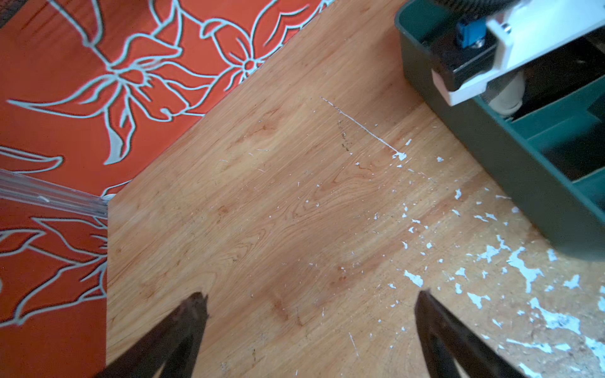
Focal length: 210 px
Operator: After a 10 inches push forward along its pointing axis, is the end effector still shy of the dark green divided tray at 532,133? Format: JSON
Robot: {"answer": false}
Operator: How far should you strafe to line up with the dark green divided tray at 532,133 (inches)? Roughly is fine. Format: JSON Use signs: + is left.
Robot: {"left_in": -9}
